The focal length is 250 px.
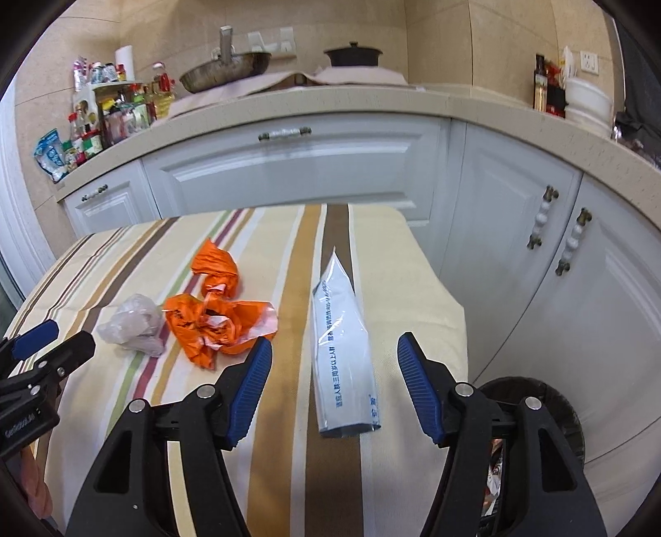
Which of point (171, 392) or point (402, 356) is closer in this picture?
point (402, 356)

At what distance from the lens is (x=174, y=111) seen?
49.7 cm

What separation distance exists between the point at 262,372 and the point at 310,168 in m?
0.54

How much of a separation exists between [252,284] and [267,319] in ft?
0.18

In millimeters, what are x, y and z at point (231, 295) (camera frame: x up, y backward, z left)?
(-14, -200, 86)

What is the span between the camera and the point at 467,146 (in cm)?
47.1

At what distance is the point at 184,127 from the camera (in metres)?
0.42

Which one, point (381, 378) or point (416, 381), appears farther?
point (381, 378)

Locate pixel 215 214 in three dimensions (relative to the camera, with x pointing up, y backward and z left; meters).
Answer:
(0.100, -0.357, 0.184)

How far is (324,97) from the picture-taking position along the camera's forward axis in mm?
436

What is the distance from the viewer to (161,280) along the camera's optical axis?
237mm

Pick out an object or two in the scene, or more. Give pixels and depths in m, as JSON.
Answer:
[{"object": "white sleeve", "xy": [342, 355], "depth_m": 0.142}]

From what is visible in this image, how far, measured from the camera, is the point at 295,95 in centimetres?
42.4

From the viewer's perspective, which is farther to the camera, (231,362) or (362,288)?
(362,288)

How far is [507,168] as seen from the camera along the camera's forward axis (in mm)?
367

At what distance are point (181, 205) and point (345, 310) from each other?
606 mm

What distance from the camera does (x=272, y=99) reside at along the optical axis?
0.42 metres

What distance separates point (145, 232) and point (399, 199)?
59.9 centimetres
